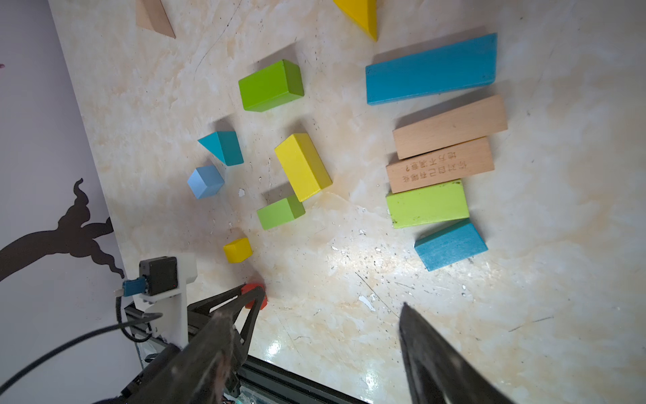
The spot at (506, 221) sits 7.2 inches from the camera.
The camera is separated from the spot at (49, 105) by 19.2 inches.
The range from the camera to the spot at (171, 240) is 16.7 inches.
